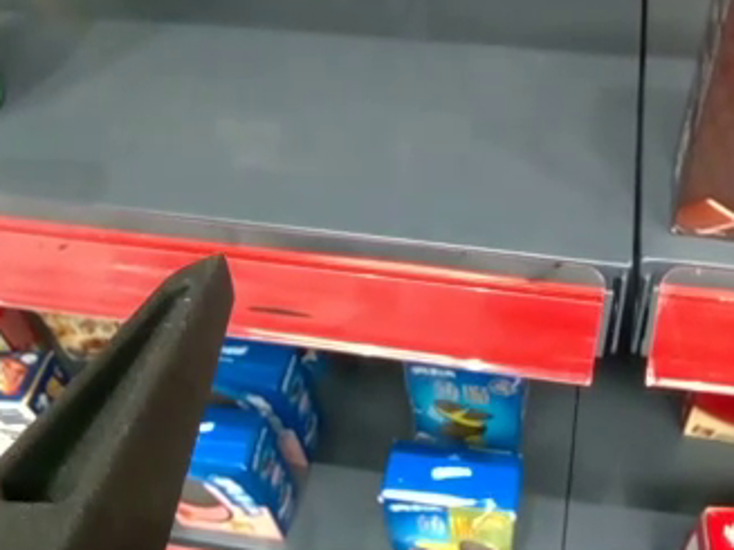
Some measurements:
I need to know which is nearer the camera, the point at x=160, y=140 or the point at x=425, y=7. point at x=160, y=140
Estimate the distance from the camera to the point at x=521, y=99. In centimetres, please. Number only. 34.9
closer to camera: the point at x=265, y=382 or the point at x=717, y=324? point at x=717, y=324
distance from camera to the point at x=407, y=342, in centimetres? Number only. 30.6
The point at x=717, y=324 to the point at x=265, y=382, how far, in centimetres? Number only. 37.5
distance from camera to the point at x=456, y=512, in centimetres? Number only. 50.9
